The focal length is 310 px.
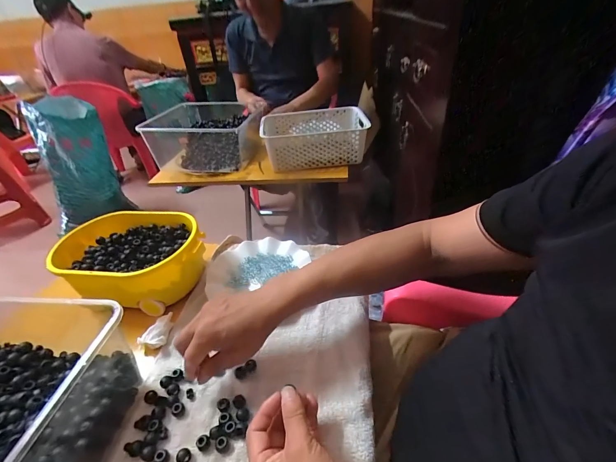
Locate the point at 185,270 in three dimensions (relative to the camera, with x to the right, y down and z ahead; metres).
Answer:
(-0.195, 0.064, 0.492)

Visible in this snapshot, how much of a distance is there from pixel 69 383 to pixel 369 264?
13.34 inches

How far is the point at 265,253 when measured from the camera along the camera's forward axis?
1.925 feet

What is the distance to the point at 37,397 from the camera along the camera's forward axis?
0.34 metres

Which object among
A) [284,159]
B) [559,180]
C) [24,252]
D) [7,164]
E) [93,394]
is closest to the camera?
[559,180]

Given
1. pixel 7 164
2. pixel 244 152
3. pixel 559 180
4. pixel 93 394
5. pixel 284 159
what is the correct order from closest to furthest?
1. pixel 559 180
2. pixel 93 394
3. pixel 284 159
4. pixel 244 152
5. pixel 7 164

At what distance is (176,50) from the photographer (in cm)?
212.6

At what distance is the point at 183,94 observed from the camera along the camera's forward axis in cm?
170.2

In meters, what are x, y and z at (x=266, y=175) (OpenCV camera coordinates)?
(-0.122, -0.165, 0.909)

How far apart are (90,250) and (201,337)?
342 millimetres

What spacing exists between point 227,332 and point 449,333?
35.9 centimetres

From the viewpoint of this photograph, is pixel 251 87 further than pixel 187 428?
Yes

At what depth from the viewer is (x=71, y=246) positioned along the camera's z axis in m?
0.54

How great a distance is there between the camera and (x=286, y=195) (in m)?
1.58

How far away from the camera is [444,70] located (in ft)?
2.36

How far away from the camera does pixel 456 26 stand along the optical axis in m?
0.63

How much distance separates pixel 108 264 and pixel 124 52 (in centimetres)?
167.7

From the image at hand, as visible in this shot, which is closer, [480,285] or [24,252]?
[480,285]

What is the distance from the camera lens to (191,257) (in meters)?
0.49

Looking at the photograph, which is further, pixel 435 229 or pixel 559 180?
pixel 435 229

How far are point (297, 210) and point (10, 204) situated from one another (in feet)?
6.04

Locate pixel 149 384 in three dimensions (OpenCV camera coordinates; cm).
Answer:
(-21.6, 20.9, 41.7)

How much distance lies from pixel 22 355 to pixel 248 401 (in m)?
0.29
